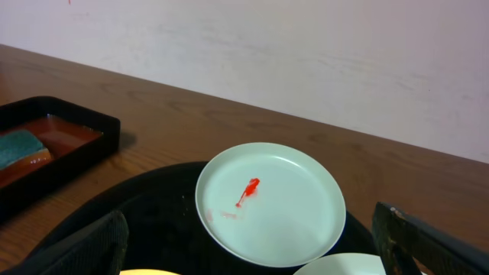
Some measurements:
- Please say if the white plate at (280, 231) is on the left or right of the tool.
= right
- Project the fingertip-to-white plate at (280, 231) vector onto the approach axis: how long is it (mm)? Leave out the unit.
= 145
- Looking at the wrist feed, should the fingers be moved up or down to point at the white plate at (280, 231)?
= down
